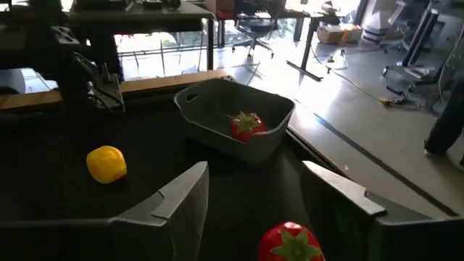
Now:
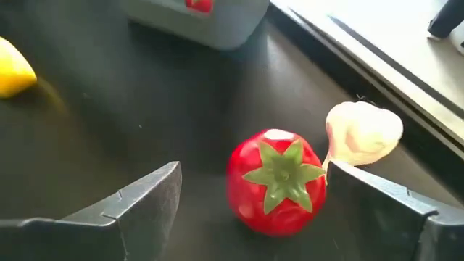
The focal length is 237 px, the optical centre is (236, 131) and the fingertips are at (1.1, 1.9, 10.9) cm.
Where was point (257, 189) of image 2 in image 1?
[279, 259]
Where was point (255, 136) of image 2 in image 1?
[278, 225]
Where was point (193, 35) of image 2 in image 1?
[232, 152]
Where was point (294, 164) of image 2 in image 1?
[303, 245]
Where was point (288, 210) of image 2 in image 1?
out of view
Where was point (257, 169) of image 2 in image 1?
[279, 246]
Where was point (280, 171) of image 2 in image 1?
[294, 249]
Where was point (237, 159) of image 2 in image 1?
[266, 239]
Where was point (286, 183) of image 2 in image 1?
[297, 257]
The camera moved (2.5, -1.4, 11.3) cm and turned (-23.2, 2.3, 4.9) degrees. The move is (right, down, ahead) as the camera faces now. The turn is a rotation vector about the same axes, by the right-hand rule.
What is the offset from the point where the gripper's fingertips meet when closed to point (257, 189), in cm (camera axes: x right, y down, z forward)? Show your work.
Same point in image 1: (279, 259)
Lens distortion: small
With the camera's turn undone = (279, 259) rotated by (23.2, -2.3, -4.9) degrees = (270, 149)
Disparity in y = 149 − 189 = -40 px
Pixels from centre = 149 − 131 = 18 px
Depth = (focal length × move down − pixels from centre × move ahead) / disparity = (237 × (-1.4) − 18 × 11.3) / (-40) = (-331.8 − 203.4) / (-40) = -535.2 / (-40) = 13.4 cm
Right of the camera = (x − centre x) × depth / focal length = (257 − 236) × 13.4 / 237 = 1.2 cm
Down from the camera = (y − centre y) × depth / focal length = (189 − 131) × 13.4 / 237 = 3.3 cm
Offset = (right, down, depth) − fingertips = (1.2, 3.3, 13.4) − (1.1, 1.9, 10.9) = (0.1, 1.4, 2.5) cm
Between the fingers? no
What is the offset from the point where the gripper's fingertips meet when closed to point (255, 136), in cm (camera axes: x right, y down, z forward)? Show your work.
Same point in image 1: (278, 225)
Lens distortion: small, but the parallax is too slight for a reliable depth
Depth by eye ≈ 16.1 cm
Right of the camera = (x − centre x) × depth / focal length = (255 − 236) × 16.1 / 237 = 1.3 cm
Down from the camera = (y − centre y) × depth / focal length = (136 − 131) × 16.1 / 237 = 0.3 cm
Offset = (right, down, depth) − fingertips = (1.3, 0.3, 16.1) − (1.1, 1.9, 10.9) = (0.2, -1.6, 5.2) cm
Between the fingers? no
